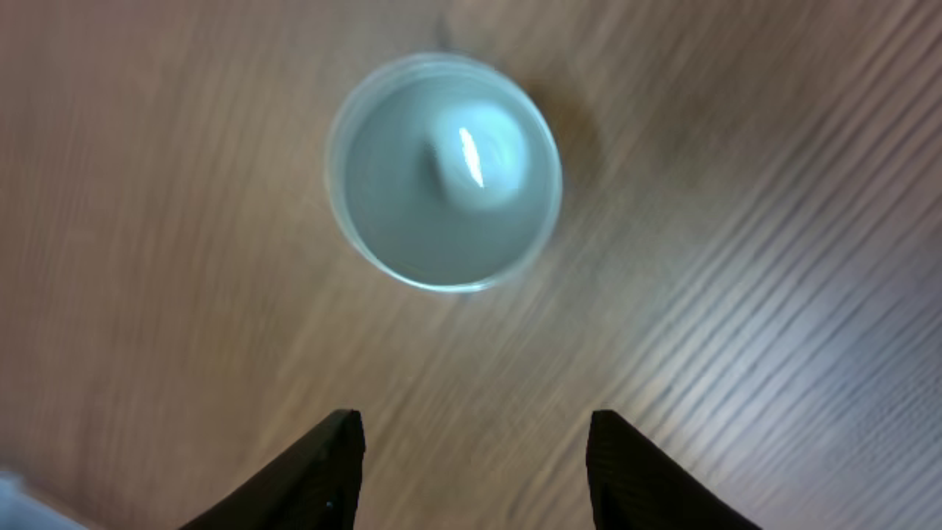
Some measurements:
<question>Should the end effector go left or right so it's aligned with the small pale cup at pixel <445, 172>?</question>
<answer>left</answer>
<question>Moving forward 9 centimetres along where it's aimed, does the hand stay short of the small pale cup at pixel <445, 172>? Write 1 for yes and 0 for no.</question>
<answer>1</answer>
